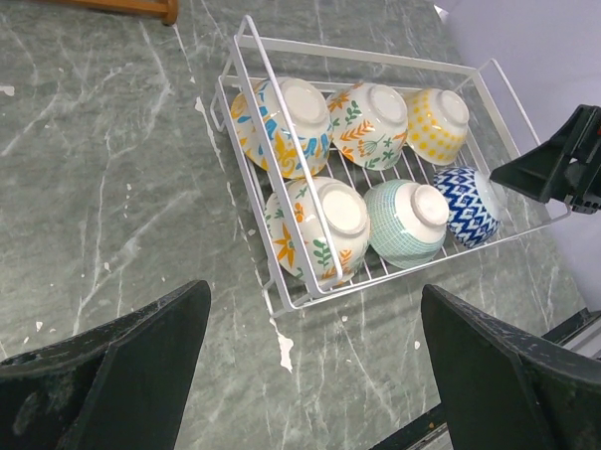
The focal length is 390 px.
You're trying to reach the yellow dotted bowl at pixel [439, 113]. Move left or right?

right

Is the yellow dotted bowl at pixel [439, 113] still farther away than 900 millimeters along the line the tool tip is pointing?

nope

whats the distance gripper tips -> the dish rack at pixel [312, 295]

17.2 centimeters

